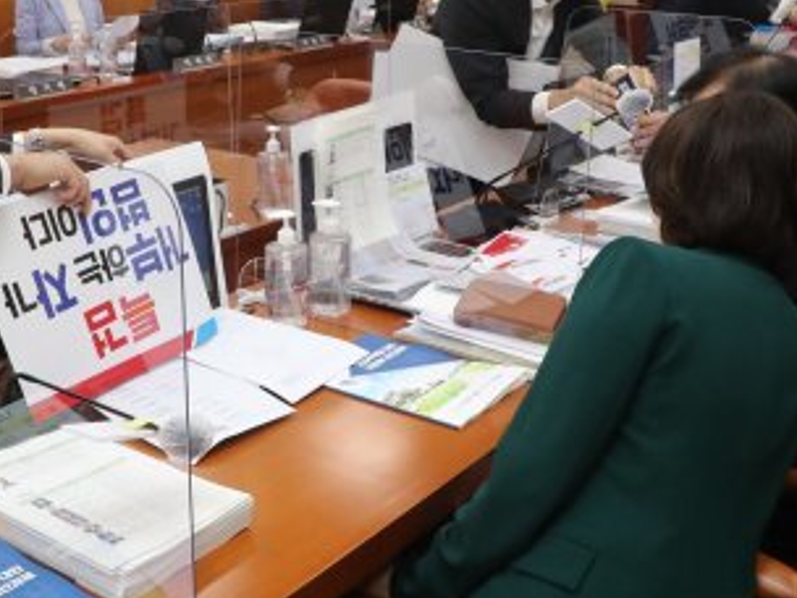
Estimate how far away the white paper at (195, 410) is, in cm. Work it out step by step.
Edge pixels: (98, 398), (292, 410)
Physical span: about 26.9 cm
Span in pixels = sqrt((292 - 98)^2 + (410 - 398)^2) = 194 px
Focal length: about 1170 px
Depth = focal length * physical span / span in pixels = 1170 * 26.9 / 194 = 162.2 cm
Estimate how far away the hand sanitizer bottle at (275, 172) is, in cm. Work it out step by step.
Edge pixels: (275, 125), (276, 219)
Physical span: about 17.6 cm
Span in pixels = sqrt((276 - 275)^2 + (219 - 125)^2) = 94 px
Depth = focal length * physical span / span in pixels = 1170 * 17.6 / 94 = 219.1 cm
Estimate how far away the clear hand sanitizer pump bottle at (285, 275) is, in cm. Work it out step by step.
Edge pixels: (286, 211), (285, 323)
Physical span: about 19.5 cm
Span in pixels = sqrt((286 - 285)^2 + (323 - 211)^2) = 112 px
Depth = focal length * physical span / span in pixels = 1170 * 19.5 / 112 = 203.7 cm
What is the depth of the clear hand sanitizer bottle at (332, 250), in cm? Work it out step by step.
Edge pixels: (330, 197), (329, 317)
Physical span: about 21.5 cm
Span in pixels = sqrt((330 - 329)^2 + (317 - 197)^2) = 120 px
Depth = focal length * physical span / span in pixels = 1170 * 21.5 / 120 = 209.6 cm
